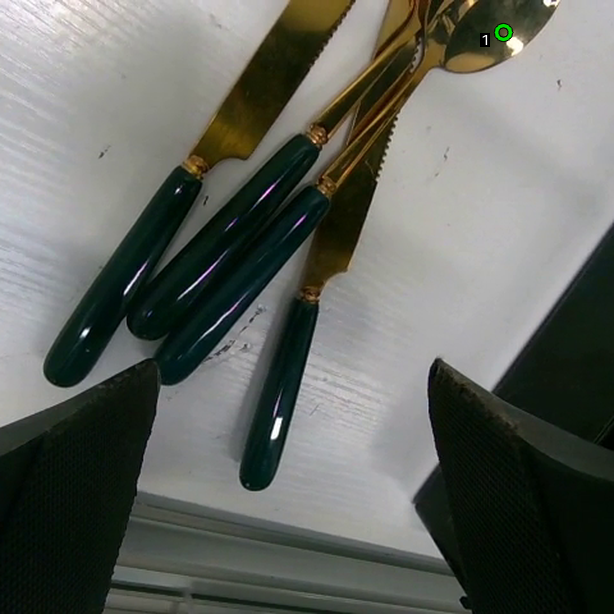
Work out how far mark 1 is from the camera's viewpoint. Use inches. 6.4 in
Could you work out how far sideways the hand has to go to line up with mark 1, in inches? right: 2.7 in
